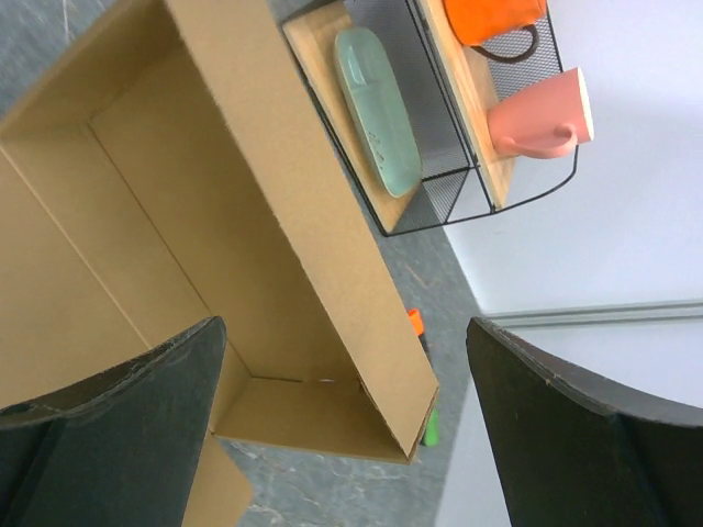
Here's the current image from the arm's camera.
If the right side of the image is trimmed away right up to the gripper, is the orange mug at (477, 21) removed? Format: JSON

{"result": "yes"}

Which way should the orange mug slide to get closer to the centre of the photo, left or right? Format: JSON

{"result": "left"}

